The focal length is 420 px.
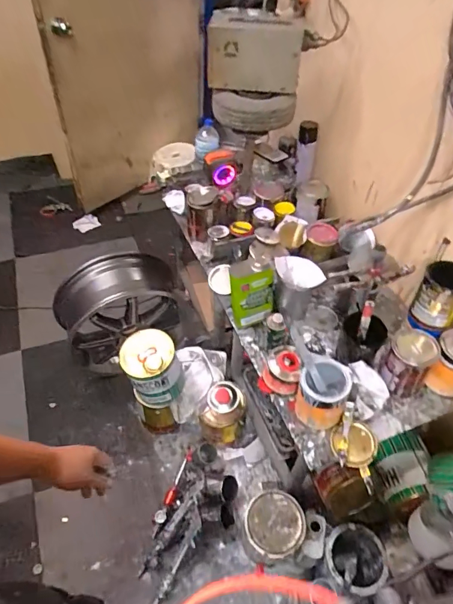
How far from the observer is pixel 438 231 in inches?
42.32

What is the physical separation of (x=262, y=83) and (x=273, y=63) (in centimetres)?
7.4

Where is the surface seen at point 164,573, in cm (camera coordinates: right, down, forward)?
(-17.8, 77.9, 119.2)

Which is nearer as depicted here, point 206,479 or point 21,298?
point 206,479

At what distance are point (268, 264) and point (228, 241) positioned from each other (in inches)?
9.80

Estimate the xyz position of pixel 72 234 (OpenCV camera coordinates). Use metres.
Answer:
(-0.850, -0.371, 2.319)

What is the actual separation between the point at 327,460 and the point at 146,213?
1654 millimetres

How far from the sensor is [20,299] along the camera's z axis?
1.825 meters

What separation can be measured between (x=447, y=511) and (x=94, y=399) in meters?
1.196

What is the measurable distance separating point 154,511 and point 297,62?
1393mm

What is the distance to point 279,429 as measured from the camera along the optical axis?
4.321 feet

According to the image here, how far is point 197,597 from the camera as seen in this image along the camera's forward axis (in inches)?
18.57

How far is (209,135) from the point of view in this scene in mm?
1382

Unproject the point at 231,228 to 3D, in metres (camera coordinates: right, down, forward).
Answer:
(0.016, -0.223, 1.281)

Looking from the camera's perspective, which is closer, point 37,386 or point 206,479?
point 206,479

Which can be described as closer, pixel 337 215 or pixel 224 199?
pixel 224 199

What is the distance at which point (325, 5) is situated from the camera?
1.413 meters

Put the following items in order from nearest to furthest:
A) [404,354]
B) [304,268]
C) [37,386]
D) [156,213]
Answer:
[404,354], [304,268], [37,386], [156,213]

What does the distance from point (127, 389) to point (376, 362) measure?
93.8 centimetres

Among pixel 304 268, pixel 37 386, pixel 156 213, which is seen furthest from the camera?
pixel 156 213

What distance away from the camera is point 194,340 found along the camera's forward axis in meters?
1.765

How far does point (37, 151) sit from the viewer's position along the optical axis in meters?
2.154

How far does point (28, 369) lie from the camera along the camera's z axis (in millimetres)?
1652
